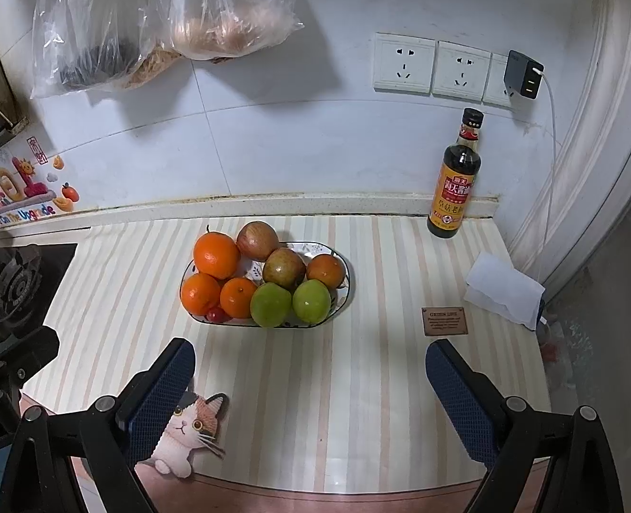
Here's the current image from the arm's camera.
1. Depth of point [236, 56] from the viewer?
about 27.5 cm
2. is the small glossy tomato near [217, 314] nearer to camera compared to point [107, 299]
yes
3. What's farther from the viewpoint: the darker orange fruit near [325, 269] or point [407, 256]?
point [407, 256]
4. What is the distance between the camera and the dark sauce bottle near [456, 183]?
about 43.9 cm
